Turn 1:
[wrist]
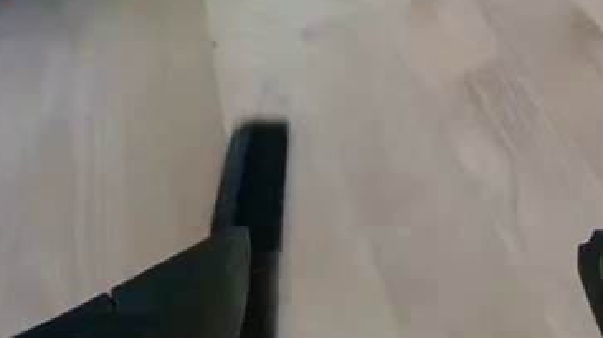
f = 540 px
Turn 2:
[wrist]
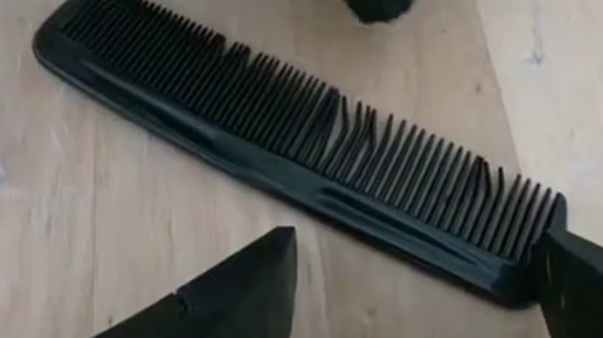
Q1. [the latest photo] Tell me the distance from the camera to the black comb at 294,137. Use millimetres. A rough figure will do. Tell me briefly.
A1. Estimated at 122 mm.

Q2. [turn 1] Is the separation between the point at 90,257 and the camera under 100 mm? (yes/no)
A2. no

